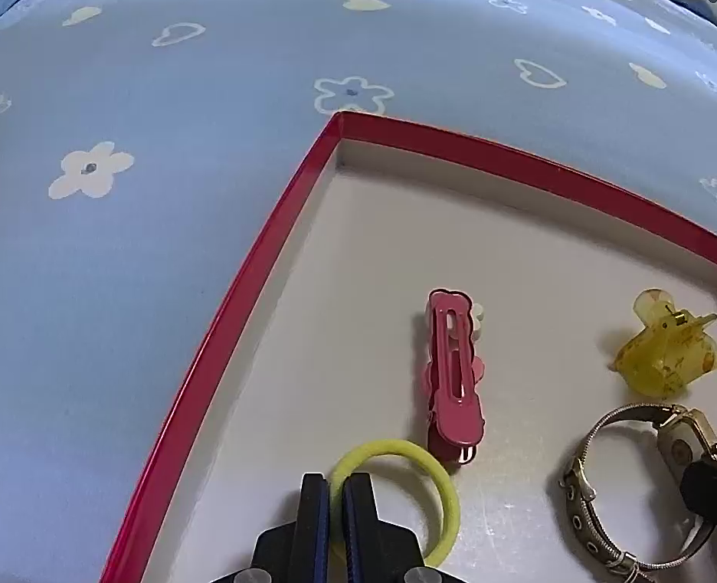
Q: the depth at the point at (357, 293)?
A. 8.1 centimeters
B. 1.9 centimeters
C. 16.7 centimeters
D. 3.9 centimeters
A: C
Q: Does the point at (332, 89) appear deeper in the image than the point at (659, 426)?
A. No
B. Yes
A: B
Q: What's the z-distance of the point at (126, 210) from the camera?
A. 18.3 centimeters
B. 10.9 centimeters
C. 6.5 centimeters
A: A
